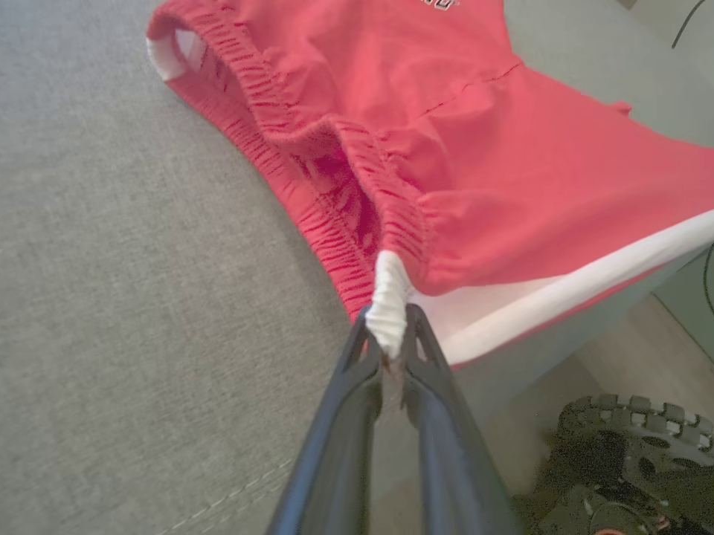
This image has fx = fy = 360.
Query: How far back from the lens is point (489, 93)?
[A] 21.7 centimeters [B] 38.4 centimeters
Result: [A]
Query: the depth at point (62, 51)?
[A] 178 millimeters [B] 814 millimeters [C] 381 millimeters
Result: [A]
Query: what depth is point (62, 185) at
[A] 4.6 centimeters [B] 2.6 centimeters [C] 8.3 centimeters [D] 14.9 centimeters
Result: [D]
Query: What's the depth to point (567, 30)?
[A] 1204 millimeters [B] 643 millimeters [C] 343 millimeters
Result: [C]
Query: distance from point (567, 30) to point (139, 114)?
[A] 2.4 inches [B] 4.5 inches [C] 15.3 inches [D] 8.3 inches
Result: [C]
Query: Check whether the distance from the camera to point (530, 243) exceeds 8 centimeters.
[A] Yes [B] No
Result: [A]
